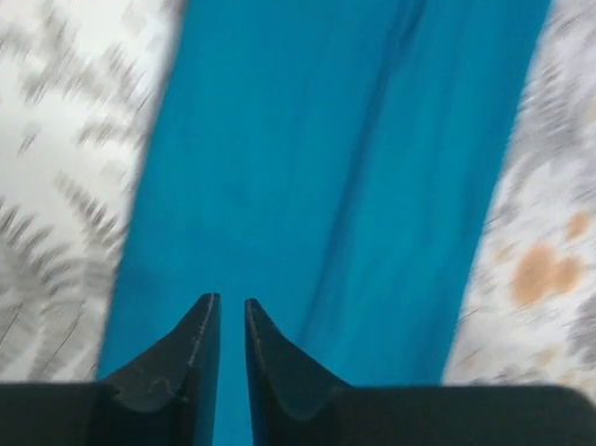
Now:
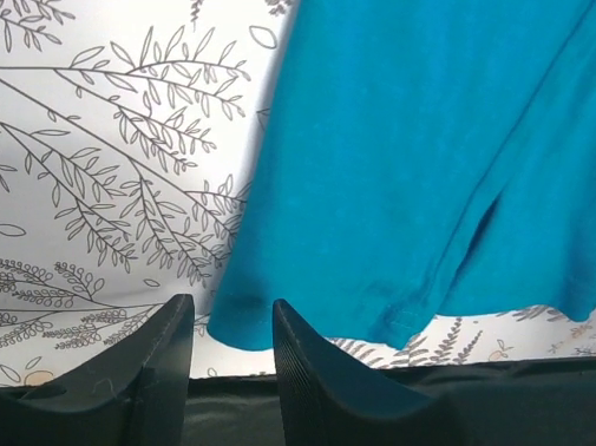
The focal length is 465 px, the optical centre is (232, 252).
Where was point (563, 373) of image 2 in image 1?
out of view
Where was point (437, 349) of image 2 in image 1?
out of view
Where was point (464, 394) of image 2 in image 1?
on the gripper
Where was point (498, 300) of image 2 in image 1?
out of view
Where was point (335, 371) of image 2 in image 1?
on the gripper
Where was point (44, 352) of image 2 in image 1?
out of view
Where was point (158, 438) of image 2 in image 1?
on the gripper
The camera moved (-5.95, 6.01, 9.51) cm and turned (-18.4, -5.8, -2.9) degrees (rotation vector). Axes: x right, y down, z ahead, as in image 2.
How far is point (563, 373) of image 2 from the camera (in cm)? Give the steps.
Match in image 1: out of view, so can't triangulate
Depth ≈ 30.4 cm
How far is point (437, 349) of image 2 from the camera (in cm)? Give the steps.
Match in image 1: out of view, so can't triangulate
Depth ≈ 23.6 cm
